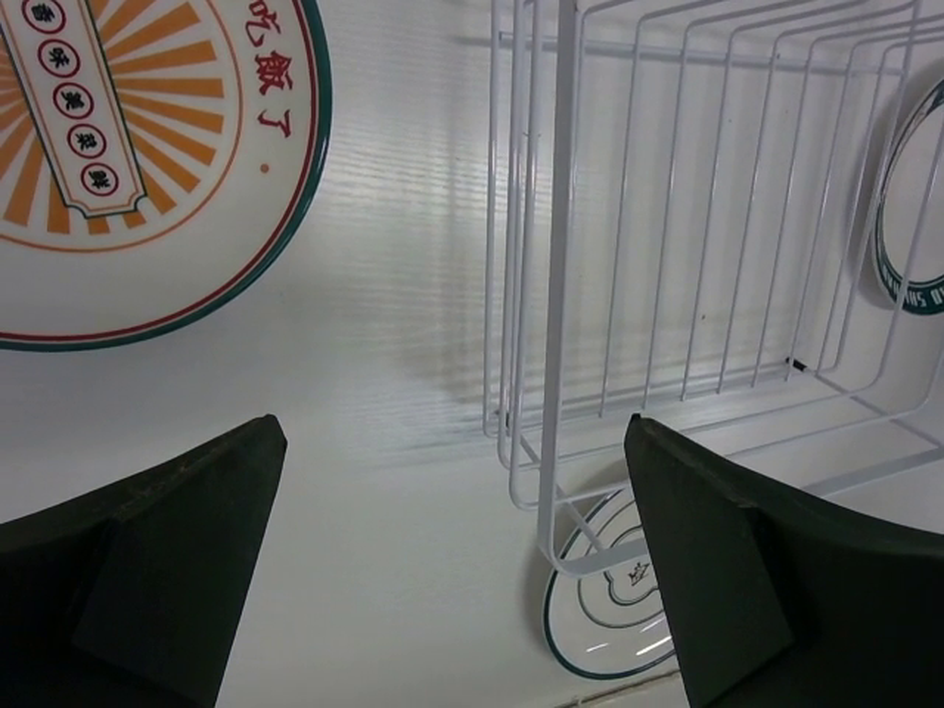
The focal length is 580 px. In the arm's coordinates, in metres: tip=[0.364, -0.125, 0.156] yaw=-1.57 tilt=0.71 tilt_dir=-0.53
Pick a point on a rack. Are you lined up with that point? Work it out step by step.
Rack: pixel (680, 279)
Where the gripper would land if lowered straight down: (339, 318)
Error right in the image ~ 0.207 m
Error up in the image ~ 0.007 m
Image right, in the arm's axes = (cos(yaw), sin(yaw)) = (cos(-1.57), sin(-1.57)) = (0.001, -1.000)
Image up, in the arm's axes = (-sin(yaw), cos(yaw)) = (1.000, 0.001)
Move = error right * image right + error up * image up = 0.207 * (0.001, -1.000) + 0.007 * (1.000, 0.001) = (0.007, -0.207) m
Target = tip + move = (0.364, -0.125) + (0.007, -0.207) = (0.371, -0.332) m
Distance to move = sqrt(0.007**2 + (-0.207)**2) = 0.207 m
Lined up (within 0.02 m)? 0.207 >= 0.02, so no
